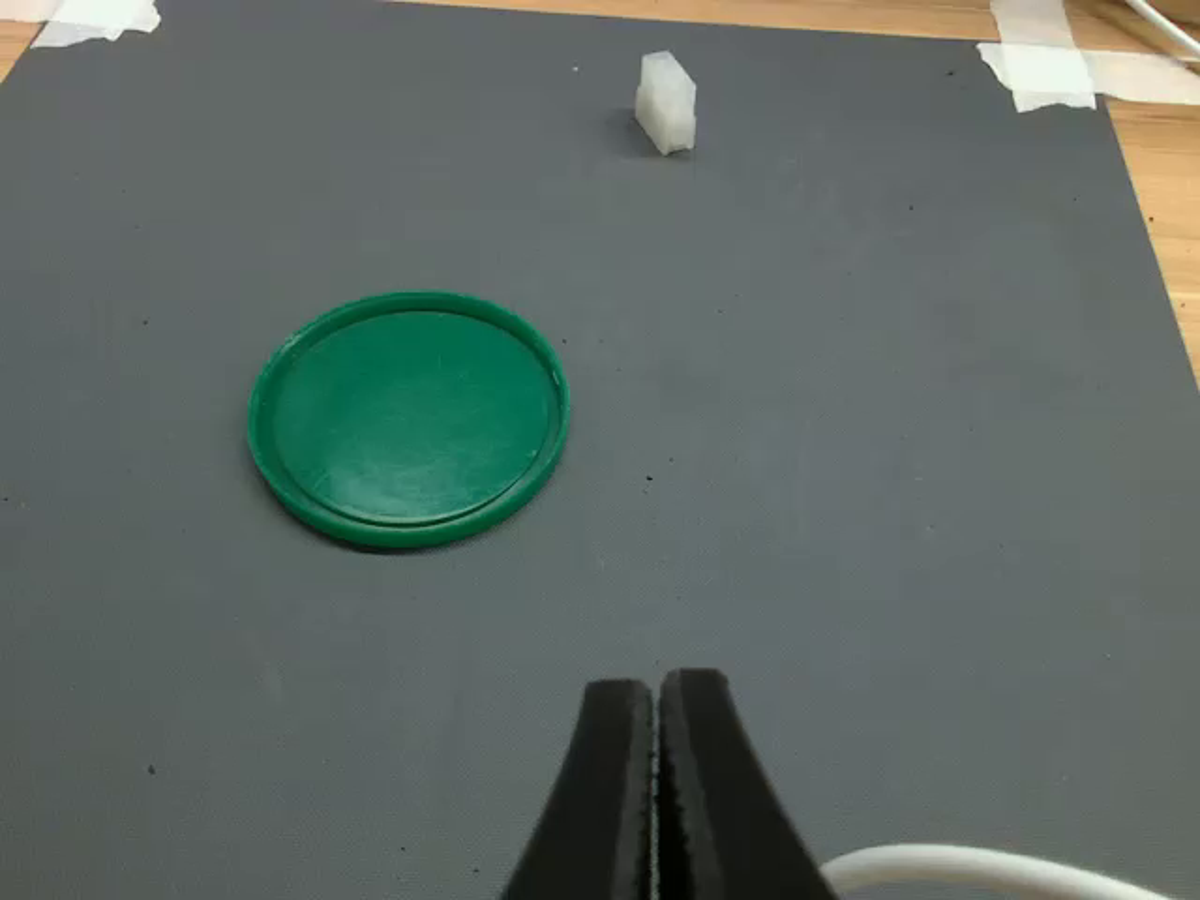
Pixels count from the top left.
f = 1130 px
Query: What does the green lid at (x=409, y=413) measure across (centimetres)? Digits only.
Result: 8.5
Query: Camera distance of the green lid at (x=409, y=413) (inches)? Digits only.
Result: 12.4
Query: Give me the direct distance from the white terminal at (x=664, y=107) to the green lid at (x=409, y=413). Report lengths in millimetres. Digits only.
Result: 147
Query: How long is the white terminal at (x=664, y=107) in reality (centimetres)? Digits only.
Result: 3.4
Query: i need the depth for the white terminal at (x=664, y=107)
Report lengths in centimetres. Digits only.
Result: 38.7
